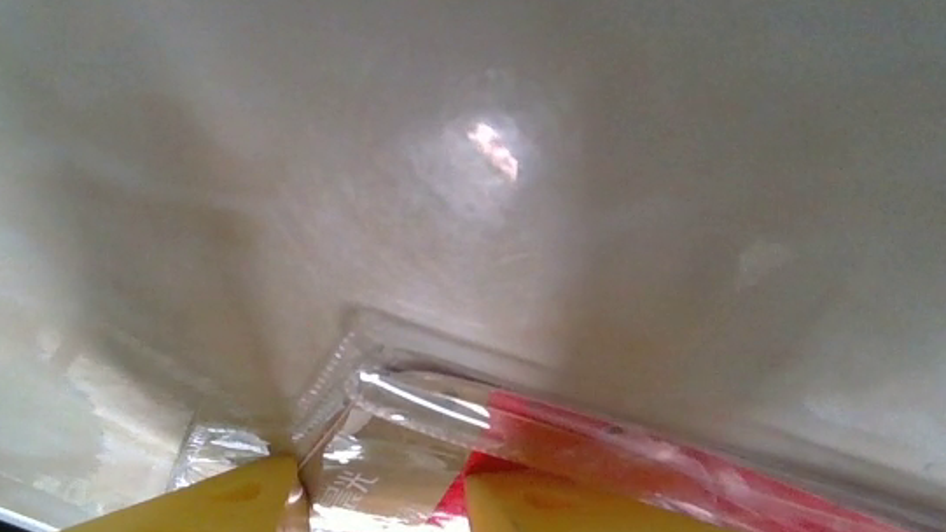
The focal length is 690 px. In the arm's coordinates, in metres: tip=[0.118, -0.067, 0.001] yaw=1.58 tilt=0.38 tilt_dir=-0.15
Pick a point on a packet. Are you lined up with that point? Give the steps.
Packet: at (404, 501)
Going straight down, the gripper lands at: (398, 486)
Offset right in the picture: about 0.001 m
Offset up in the picture: about 0.007 m (measured in the arm's xy plane; from this camera angle, the point appears below the landing spot)
Picture right, in the arm's axes = (cos(yaw), sin(yaw)) = (cos(1.58), sin(1.58)) = (-0.009, 1.000)
Picture up, in the arm's axes = (-sin(yaw), cos(yaw)) = (-1.000, -0.009)
Move = offset right * picture right + offset up * picture up = 0.001 * (-0.009, 1.000) + 0.007 * (-1.000, -0.009) = (-0.007, 0.001) m
Target = tip + move = (0.118, -0.067) + (-0.007, 0.001) = (0.111, -0.066) m
Length of the move = sqrt((-0.007)^2 + 0.001^2) = 0.007 m
Lined up (within 0.02 m)? 0.007 < 0.02, so yes
